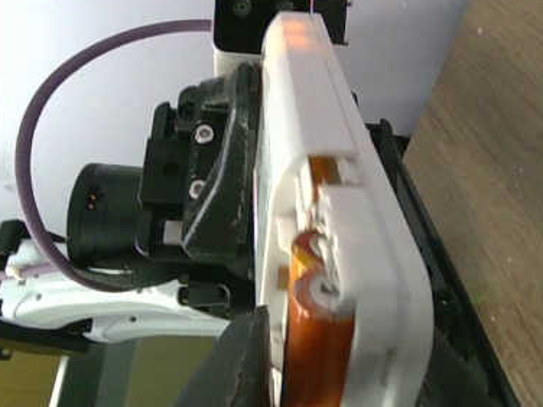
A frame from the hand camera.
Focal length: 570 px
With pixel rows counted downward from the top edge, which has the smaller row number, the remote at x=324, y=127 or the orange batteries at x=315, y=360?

the remote

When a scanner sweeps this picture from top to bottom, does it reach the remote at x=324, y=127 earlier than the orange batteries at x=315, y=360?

yes

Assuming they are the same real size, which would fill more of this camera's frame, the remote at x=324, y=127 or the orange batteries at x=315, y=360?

the orange batteries

